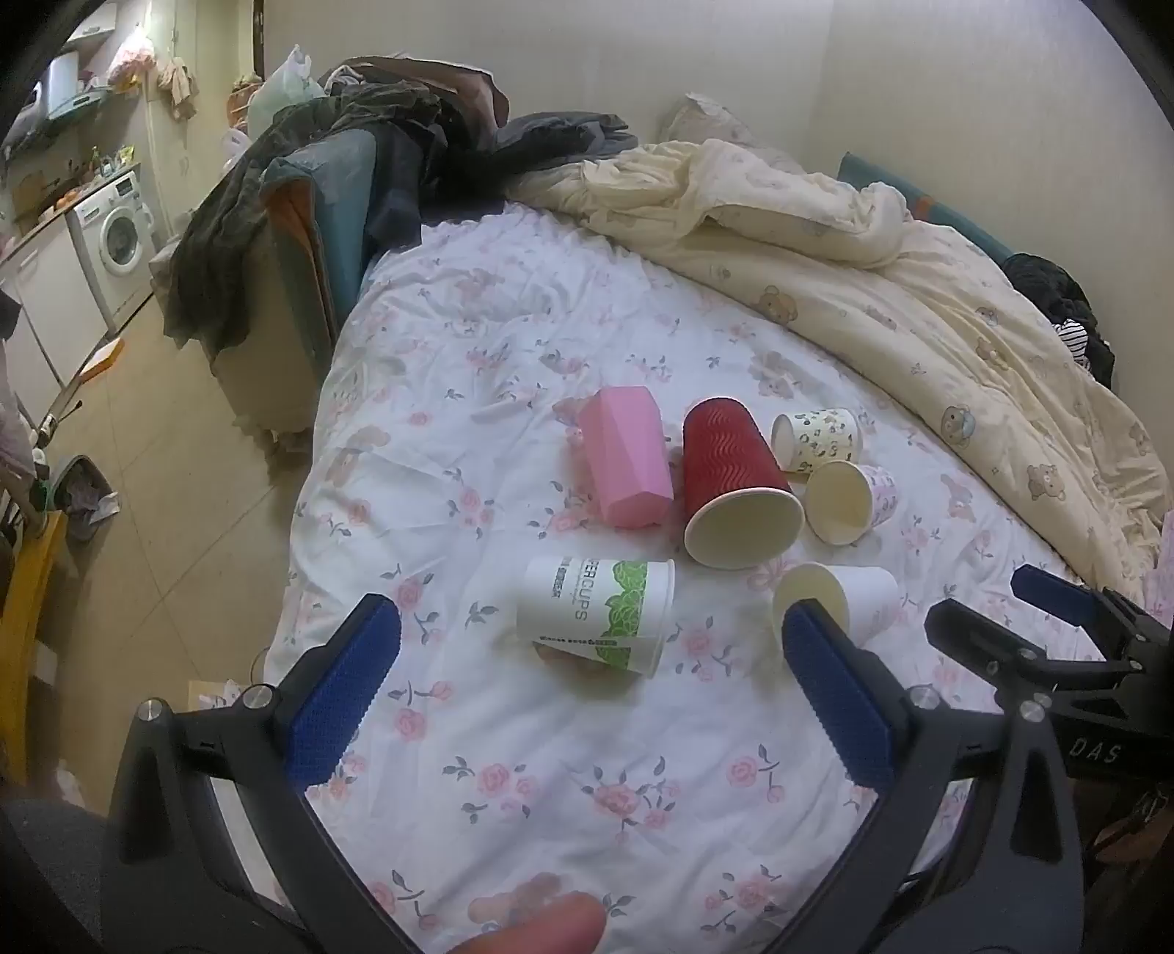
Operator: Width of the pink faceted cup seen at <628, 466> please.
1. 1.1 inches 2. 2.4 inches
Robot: 2
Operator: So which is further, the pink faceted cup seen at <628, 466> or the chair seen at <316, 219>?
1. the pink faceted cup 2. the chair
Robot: 2
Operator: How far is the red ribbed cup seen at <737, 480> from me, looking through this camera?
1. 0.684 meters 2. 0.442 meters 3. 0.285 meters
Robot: 3
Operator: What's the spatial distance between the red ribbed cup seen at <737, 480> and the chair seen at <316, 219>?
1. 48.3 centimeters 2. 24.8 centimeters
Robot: 1
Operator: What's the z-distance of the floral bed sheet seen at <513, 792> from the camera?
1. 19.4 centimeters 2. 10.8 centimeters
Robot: 1
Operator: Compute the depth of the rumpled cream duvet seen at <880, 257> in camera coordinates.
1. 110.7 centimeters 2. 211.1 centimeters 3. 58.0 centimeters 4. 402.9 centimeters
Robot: 3
